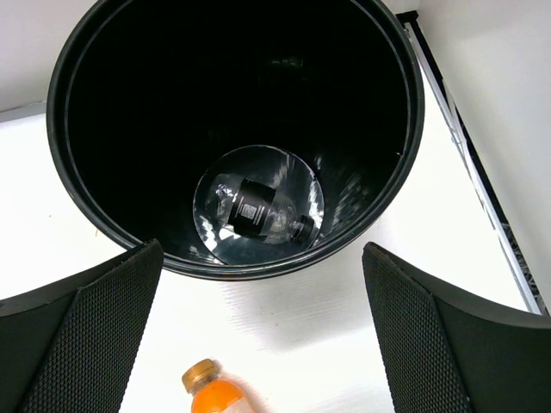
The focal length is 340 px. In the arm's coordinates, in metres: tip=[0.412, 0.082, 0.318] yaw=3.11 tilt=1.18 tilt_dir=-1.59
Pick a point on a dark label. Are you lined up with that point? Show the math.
Dark label: at (259, 210)
Going straight down, the gripper lands at: (265, 261)
Error right in the picture ≈ -0.019 m
Error up in the picture ≈ 0.085 m
Picture right, in the arm's axes = (cos(yaw), sin(yaw)) = (cos(3.11), sin(3.11)) = (-1.000, 0.032)
Picture up, in the arm's axes = (-sin(yaw), cos(yaw)) = (-0.032, -1.000)
Move = error right · picture right + error up · picture up = -0.019 · (-1.000, 0.032) + 0.085 · (-0.032, -1.000) = (0.016, -0.086) m
New position = tip + move = (0.412, 0.082) + (0.016, -0.086) = (0.428, -0.004) m
Distance to move = √(0.016² + (-0.086)²) = 0.087 m
Lined up (within 0.02 m)? 0.087 ≥ 0.02, so no
